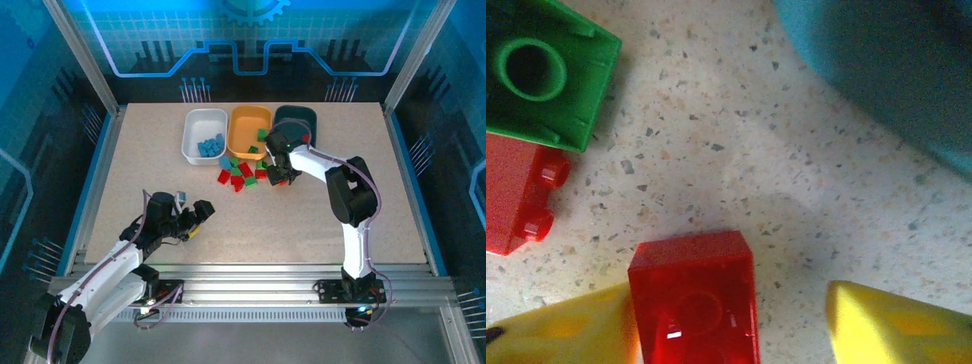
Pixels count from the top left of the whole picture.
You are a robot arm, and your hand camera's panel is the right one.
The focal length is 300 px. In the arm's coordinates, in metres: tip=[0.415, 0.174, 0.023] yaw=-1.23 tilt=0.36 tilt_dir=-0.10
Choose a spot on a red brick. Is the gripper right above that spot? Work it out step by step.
Red brick: pixel (693, 296)
Spot straight below the gripper: (734, 295)
Error right in the image ≈ -0.013 m
Error up in the image ≈ 0.009 m
Image right, in the arm's axes = (cos(yaw), sin(yaw)) = (cos(-1.23), sin(-1.23)) = (0.334, -0.942)
Image up, in the arm's axes = (-sin(yaw), cos(yaw)) = (0.942, 0.334)
Move = error right * image right + error up * image up = -0.013 * (0.334, -0.942) + 0.009 * (0.942, 0.334) = (0.004, 0.015) m
Target = tip + move = (0.415, 0.174) + (0.004, 0.015) = (0.419, 0.189) m
Distance to move = sqrt(0.004^2 + 0.015^2) = 0.016 m
Lined up (within 0.02 m)? 0.016 < 0.02, so yes
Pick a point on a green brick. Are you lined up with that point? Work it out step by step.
Green brick: pixel (543, 72)
Spot straight below the gripper: (734, 295)
Error right in the image ≈ -0.046 m
Error up in the image ≈ 0.064 m
Image right, in the arm's axes = (cos(yaw), sin(yaw)) = (cos(-1.23), sin(-1.23)) = (0.334, -0.942)
Image up, in the arm's axes = (-sin(yaw), cos(yaw)) = (0.942, 0.334)
Move = error right * image right + error up * image up = -0.046 * (0.334, -0.942) + 0.064 * (0.942, 0.334) = (0.045, 0.065) m
Target = tip + move = (0.415, 0.174) + (0.045, 0.065) = (0.460, 0.239) m
Distance to move = sqrt(0.045^2 + 0.065^2) = 0.079 m
Lined up (within 0.02 m)? 0.079 >= 0.02, so no
